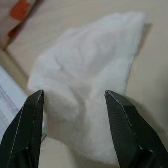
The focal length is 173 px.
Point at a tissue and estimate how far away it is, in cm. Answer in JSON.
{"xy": [90, 88], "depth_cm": 11.8}
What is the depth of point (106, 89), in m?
0.12
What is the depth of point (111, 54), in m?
0.12
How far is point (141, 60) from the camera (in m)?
0.12
